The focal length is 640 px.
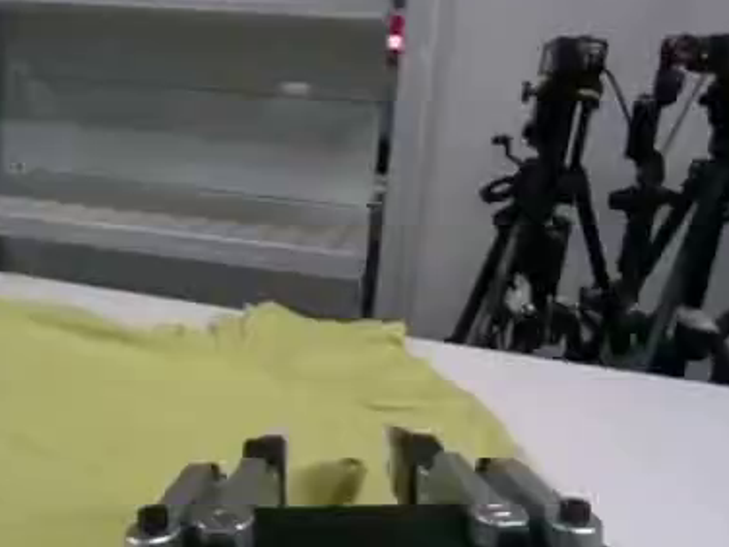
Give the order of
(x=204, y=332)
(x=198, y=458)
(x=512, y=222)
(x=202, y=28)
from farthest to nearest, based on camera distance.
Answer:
(x=202, y=28), (x=512, y=222), (x=204, y=332), (x=198, y=458)

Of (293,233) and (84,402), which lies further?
(293,233)

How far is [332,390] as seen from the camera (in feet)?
1.286

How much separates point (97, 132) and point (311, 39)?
499 mm

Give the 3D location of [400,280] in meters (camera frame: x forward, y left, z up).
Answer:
(1.395, -0.074, -0.016)

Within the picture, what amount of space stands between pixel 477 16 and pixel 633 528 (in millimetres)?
1246

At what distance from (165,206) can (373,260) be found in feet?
1.646

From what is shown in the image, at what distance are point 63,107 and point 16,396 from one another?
1.185 meters

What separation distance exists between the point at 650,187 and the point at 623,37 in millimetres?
509

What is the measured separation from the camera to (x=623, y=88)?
4.483ft

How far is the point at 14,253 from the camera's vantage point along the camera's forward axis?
142.9 cm

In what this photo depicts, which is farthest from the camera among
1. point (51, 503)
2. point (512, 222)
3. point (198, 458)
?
point (512, 222)

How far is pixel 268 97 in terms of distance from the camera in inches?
51.02

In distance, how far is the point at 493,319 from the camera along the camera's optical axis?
102.8 centimetres

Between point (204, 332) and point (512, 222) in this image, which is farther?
point (512, 222)

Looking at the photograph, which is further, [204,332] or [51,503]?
[204,332]

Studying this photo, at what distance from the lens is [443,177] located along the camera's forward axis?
1403 millimetres

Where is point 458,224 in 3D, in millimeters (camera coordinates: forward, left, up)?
(1421, -201, 105)

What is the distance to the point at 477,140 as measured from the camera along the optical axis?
139.0cm

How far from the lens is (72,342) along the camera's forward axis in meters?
0.415

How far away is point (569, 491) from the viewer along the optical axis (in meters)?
0.311

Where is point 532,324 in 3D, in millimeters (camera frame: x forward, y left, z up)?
(972, -248, -78)

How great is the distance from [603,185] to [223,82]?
80.0cm
